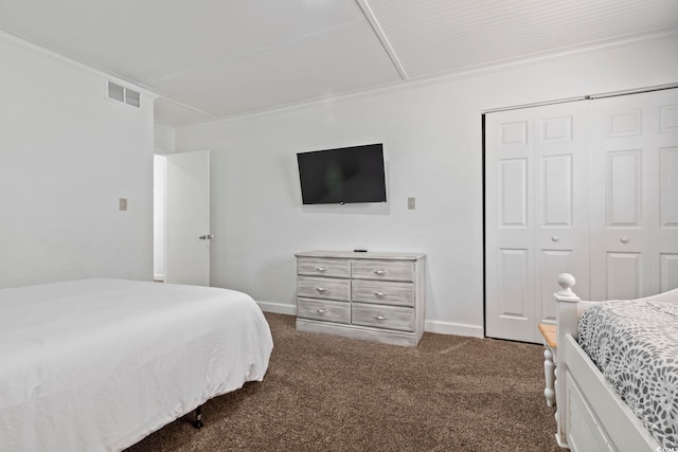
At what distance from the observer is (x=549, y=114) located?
2.88 meters

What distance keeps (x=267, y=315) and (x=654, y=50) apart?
4.33m

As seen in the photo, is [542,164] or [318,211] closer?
[542,164]

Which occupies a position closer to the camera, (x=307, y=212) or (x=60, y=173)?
(x=60, y=173)

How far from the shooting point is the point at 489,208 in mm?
3096

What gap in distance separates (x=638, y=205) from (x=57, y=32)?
15.3 feet

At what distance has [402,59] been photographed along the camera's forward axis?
9.61 ft

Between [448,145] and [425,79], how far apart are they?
694 millimetres

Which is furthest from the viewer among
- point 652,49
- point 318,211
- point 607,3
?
point 318,211

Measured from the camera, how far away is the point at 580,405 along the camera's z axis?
127 centimetres

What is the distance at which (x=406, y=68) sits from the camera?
308 centimetres

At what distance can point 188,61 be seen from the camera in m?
2.96

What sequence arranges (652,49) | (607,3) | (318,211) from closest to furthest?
(607,3), (652,49), (318,211)

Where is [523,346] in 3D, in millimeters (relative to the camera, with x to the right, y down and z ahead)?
(1603, 1047, 2879)

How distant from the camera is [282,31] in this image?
249cm

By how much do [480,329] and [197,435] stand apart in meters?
2.52

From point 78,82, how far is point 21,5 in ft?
2.67

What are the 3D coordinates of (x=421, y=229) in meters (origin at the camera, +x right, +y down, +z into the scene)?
(0.83, 0.03, 3.36)

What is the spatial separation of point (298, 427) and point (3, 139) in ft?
9.82

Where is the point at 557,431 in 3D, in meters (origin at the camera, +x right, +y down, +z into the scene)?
(1.04, 0.98, 1.58)

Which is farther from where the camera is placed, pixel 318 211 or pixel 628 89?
pixel 318 211

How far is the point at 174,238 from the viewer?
4.64 m

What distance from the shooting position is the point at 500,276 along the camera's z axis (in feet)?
10.1
